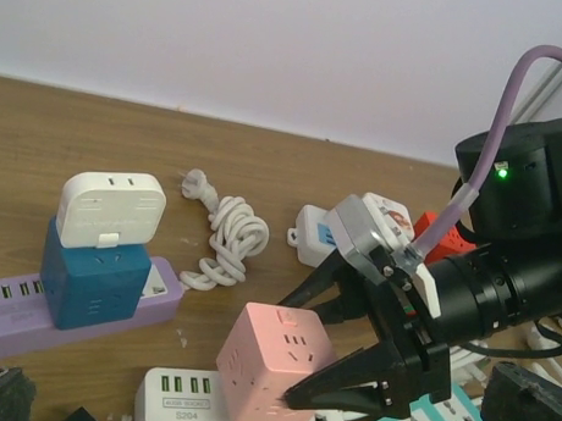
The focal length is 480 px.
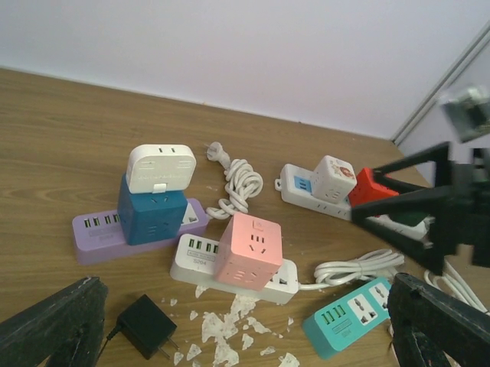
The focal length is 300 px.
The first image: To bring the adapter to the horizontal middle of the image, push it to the right.
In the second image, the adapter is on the left.
